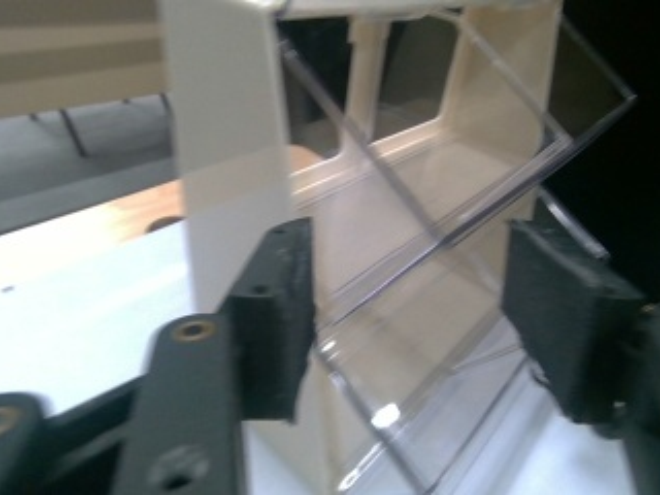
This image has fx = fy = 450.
Input: Does the box at (413, 207) lie beyond 33cm of the camera?
Output: No
Input: closer one? the point at (71, 155) / the point at (471, 458)
Output: Comparing the point at (71, 155) with the point at (471, 458), the nearer to the camera is the point at (471, 458).
Input: Tell me the distance from the camera to the point at (584, 388).
Output: The point at (584, 388) is at a depth of 7.7cm.
Input: Tell me the distance from the viewpoint to the point at (126, 343).
Output: In this image, the depth of the point at (126, 343) is roughly 34.7cm.
Input: Taking depth into account, what's the distance between the box at (413, 207) and the point at (112, 166)?
Output: The 3D distance between the box at (413, 207) and the point at (112, 166) comes to 210.3cm.
Input: In this picture, how far from the camera is the point at (203, 320)?
Output: In this image, the depth of the point at (203, 320) is roughly 7.5cm.
Input: Is it more than 90cm from the camera to the point at (139, 194)?
Output: No
